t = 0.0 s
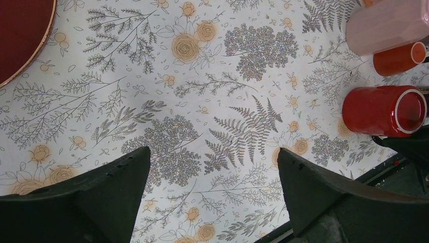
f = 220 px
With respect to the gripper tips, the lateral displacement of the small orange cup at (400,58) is 0.330 m right.
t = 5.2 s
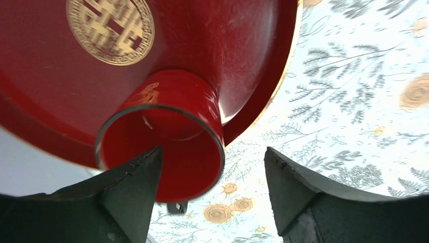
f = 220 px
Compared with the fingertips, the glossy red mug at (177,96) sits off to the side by 0.023 m left.
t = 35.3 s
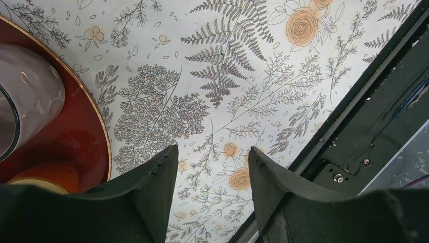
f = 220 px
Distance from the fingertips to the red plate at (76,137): 0.190 m.
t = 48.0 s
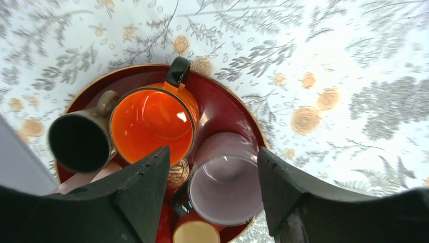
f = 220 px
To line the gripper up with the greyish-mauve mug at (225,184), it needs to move 0.016 m right.
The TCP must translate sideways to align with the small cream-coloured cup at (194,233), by 0.025 m left.
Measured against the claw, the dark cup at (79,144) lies left.
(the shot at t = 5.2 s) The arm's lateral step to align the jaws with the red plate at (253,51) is 0.036 m right.
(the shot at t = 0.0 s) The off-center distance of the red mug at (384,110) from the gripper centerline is 0.264 m right.
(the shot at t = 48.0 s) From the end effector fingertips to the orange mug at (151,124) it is 0.170 m.
